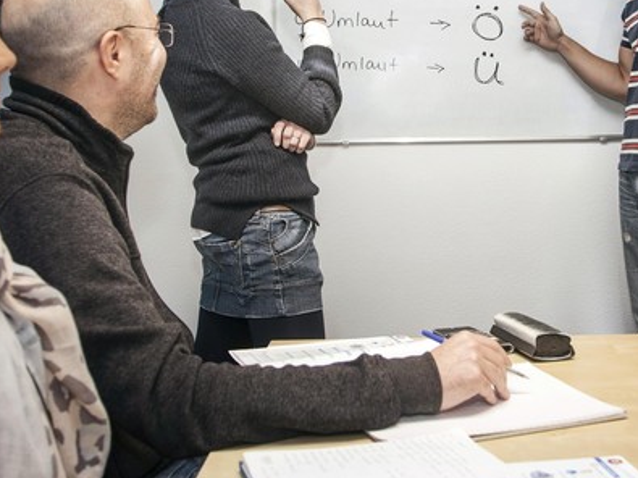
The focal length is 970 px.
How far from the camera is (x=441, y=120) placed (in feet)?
10.4

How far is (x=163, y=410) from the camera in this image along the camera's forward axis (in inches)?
46.2

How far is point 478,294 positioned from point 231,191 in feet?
4.37

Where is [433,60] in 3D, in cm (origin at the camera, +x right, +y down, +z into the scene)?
(38, -59, 312)

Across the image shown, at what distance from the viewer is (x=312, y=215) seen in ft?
7.40

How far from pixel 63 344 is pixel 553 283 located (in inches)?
94.0

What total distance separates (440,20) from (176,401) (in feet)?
7.24

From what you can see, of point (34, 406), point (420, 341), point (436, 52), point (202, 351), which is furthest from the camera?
point (436, 52)

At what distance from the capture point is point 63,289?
1189 mm

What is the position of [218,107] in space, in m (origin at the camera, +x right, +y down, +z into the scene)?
(-0.22, -0.29, 2.14)

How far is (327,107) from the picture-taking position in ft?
7.10

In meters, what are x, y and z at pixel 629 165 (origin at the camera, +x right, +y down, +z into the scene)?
(0.91, -0.21, 2.77)

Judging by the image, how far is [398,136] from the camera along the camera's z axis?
3167 millimetres

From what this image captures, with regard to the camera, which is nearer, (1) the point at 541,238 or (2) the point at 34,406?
(2) the point at 34,406

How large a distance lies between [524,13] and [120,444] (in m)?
2.26

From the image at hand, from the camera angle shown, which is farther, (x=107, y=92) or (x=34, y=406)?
(x=107, y=92)

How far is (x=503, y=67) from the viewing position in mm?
3119

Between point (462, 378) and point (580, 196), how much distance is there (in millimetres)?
2101

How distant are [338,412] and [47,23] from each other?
675mm

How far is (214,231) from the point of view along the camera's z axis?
87.5 inches

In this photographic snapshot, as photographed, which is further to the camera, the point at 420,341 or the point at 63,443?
the point at 420,341

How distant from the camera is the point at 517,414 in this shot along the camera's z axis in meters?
1.22

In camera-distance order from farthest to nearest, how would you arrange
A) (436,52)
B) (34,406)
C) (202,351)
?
1. (436,52)
2. (202,351)
3. (34,406)
